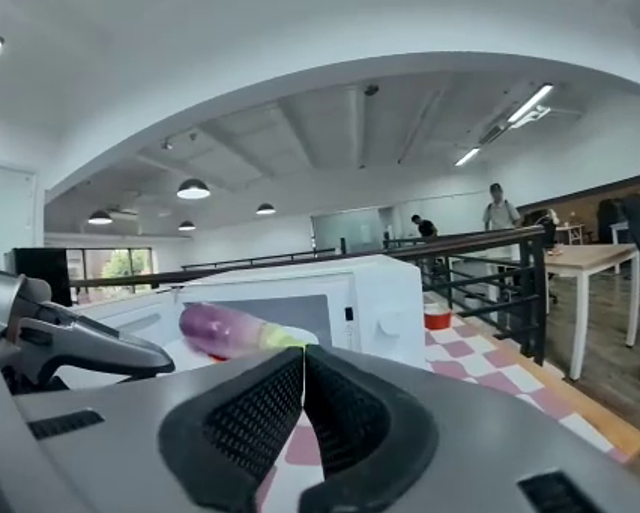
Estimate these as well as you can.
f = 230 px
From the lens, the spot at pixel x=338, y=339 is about 37.1 cm away.
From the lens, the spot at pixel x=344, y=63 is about 112.7 cm away.
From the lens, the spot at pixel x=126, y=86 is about 135.4 cm away.
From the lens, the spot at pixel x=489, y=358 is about 40.7 cm away.
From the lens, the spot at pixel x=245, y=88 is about 121.5 cm away.
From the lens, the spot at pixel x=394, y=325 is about 32.4 cm away.
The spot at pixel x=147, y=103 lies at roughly 132.6 cm from the camera.
